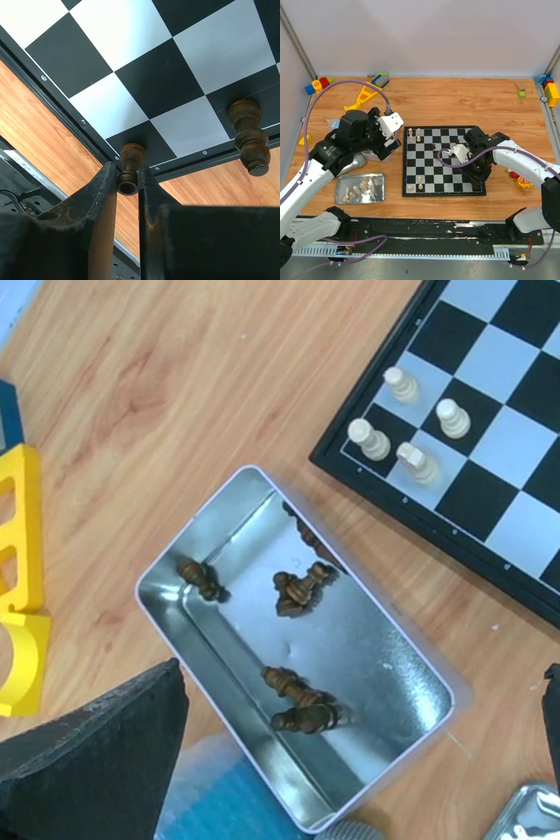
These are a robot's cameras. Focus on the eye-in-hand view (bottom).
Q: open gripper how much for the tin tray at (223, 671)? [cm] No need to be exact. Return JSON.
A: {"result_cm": 12}
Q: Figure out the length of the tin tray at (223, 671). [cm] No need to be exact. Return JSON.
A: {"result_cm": 20}
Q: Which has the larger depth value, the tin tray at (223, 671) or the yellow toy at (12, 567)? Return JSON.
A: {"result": "yellow toy"}
